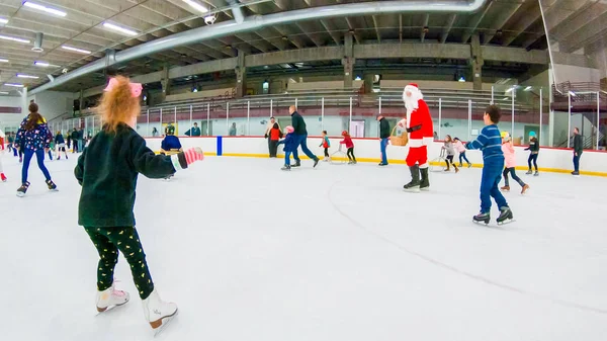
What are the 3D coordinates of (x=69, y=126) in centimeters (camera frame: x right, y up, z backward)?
(-1523, 283, -2227)

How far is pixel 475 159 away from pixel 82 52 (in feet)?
64.9

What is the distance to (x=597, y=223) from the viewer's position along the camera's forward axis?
333 cm

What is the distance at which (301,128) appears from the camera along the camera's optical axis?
305 inches

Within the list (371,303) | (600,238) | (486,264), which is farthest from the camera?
(600,238)

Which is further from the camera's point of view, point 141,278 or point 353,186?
point 353,186

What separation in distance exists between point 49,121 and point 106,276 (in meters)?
36.4

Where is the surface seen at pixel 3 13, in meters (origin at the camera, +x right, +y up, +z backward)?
(-11.49, 6.00, -13.11)

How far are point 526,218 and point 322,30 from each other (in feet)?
48.9

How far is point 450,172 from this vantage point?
8.45 metres

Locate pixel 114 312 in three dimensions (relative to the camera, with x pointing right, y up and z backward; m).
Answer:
(-0.86, -0.65, -1.56)

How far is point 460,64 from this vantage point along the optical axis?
19.0 m

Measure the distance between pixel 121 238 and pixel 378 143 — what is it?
35.1ft

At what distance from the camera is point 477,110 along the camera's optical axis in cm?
1166

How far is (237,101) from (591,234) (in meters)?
17.1

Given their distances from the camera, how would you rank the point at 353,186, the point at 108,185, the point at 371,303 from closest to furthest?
the point at 108,185, the point at 371,303, the point at 353,186

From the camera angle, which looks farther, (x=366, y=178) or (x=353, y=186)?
(x=366, y=178)

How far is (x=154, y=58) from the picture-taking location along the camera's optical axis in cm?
2206

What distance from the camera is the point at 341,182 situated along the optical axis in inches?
235

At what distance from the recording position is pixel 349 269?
6.63 ft

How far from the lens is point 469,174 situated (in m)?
7.95

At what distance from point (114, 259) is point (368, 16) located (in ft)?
51.9

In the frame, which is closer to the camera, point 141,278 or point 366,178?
point 141,278
